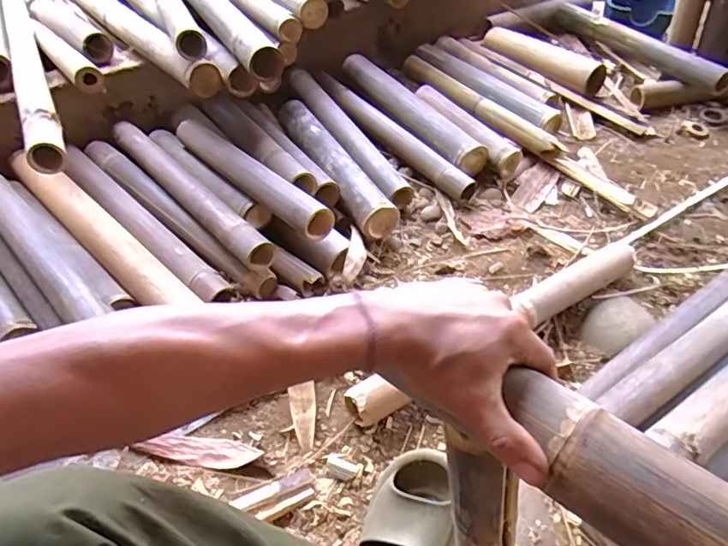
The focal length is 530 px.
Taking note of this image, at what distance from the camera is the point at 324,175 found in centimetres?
106.1

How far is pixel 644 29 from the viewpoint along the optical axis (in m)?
1.476

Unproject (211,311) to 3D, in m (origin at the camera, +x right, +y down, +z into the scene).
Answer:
(-0.086, 0.022, 0.297)

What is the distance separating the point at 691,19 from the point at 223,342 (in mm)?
1587

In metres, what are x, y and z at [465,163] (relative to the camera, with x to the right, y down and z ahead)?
(0.220, -0.237, 1.141)

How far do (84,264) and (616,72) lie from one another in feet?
4.581

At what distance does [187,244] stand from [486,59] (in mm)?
966

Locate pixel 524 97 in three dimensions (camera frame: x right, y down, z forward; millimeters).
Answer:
(395, -431, 1293)

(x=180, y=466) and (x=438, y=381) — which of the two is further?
(x=180, y=466)

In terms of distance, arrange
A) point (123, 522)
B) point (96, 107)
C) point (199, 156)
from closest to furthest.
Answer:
point (123, 522) < point (199, 156) < point (96, 107)

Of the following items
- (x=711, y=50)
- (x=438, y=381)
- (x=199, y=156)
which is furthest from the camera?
(x=711, y=50)

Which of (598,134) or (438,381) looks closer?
(438,381)

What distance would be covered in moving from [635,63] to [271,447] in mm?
1387

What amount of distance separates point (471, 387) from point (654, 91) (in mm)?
1350

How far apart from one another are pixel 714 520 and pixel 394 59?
1.528 m

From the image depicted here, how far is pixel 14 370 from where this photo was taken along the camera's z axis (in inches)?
9.57

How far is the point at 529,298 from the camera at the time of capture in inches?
34.87

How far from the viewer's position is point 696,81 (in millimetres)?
1297

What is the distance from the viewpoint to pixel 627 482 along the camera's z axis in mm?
283

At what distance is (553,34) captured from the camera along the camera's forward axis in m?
1.612

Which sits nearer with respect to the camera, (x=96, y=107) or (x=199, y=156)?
(x=199, y=156)

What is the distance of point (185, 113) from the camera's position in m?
1.263

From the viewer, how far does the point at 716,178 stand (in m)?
1.176
